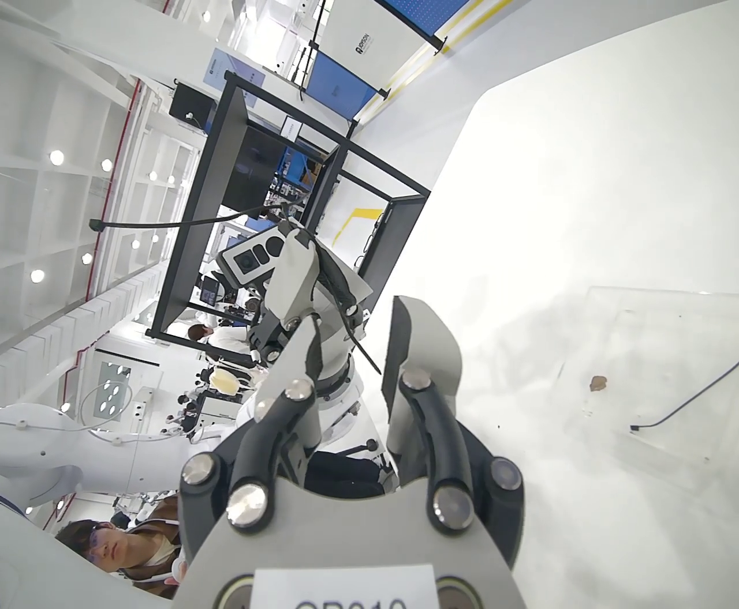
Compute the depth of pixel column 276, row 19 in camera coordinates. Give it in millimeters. 4111
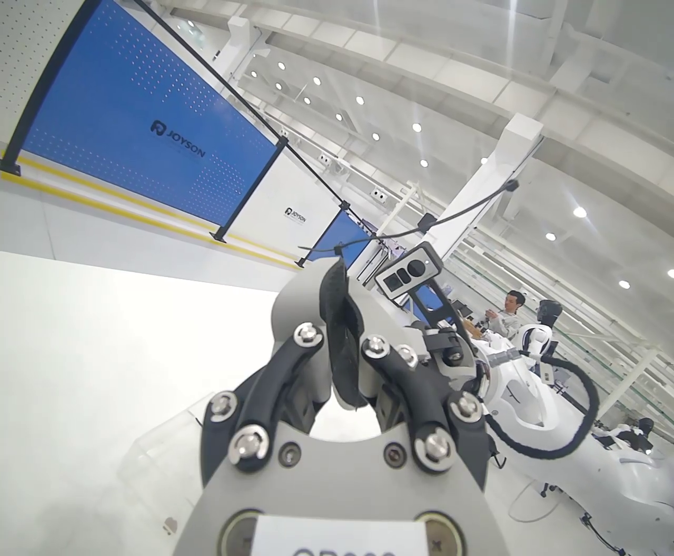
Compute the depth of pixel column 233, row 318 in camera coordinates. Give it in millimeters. 473
